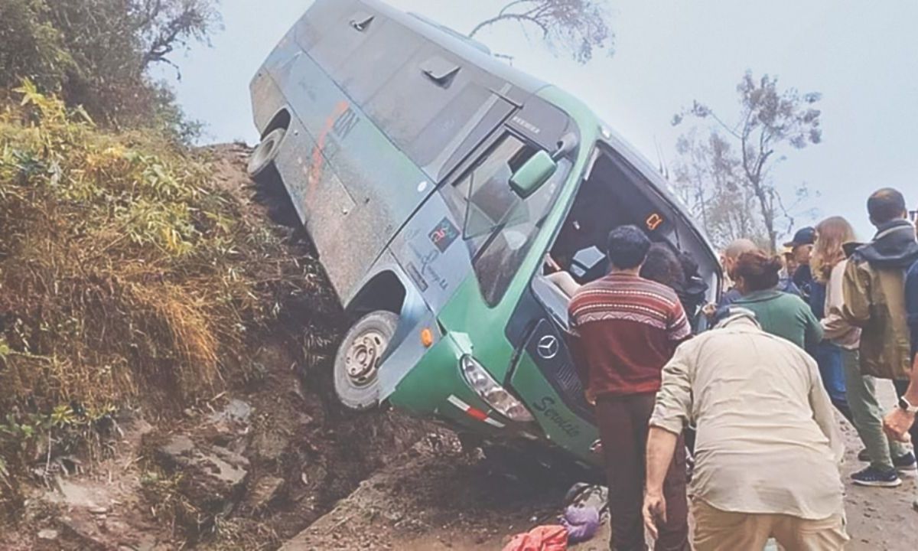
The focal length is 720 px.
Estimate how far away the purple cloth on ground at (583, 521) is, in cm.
407.8
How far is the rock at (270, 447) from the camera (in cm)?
485.5
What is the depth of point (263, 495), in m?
4.572
